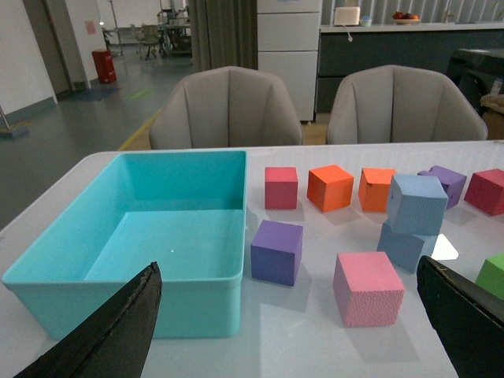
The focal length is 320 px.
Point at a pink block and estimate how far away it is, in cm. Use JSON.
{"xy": [368, 288], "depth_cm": 33.4}
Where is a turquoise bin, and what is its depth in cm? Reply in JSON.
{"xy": [126, 272], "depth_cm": 45.0}
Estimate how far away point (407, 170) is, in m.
0.722
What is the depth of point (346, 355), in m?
0.335
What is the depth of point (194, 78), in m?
1.034
